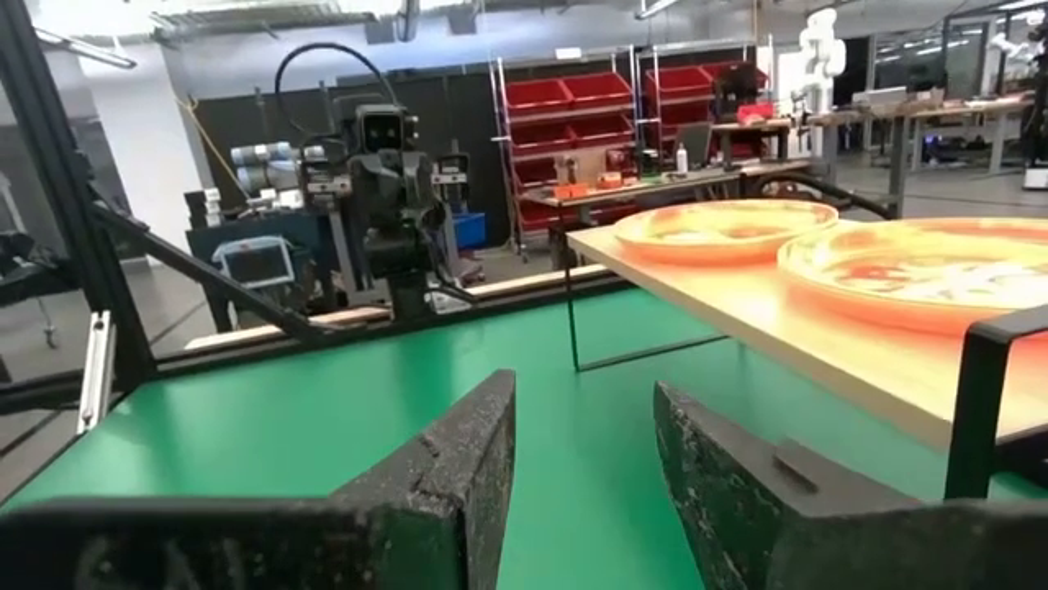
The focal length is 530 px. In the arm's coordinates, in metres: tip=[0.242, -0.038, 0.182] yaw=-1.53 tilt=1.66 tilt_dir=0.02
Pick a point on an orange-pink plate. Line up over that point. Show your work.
Orange-pink plate: pixel (857, 263)
Spot straight below the gripper: below the image
Offset right in the image ≈ 0.157 m
Offset up in the image ≈ 0.163 m
Image right, in the arm's axes = (cos(yaw), sin(yaw)) = (cos(-1.53), sin(-1.53)) = (0.041, -0.999)
Image up, in the arm's axes = (-sin(yaw), cos(yaw)) = (0.999, 0.041)
Move = offset right × image right + offset up × image up = 0.157 × (0.041, -0.999) + 0.163 × (0.999, 0.041) = (0.169, -0.150) m
Target = tip + move = (0.242, -0.038) + (0.169, -0.150) = (0.411, -0.188) m
Length of the move = √(0.169² + (-0.150)²) = 0.226 m
Already lined up (within 0.02 m)? 0.226 ≥ 0.02, so no
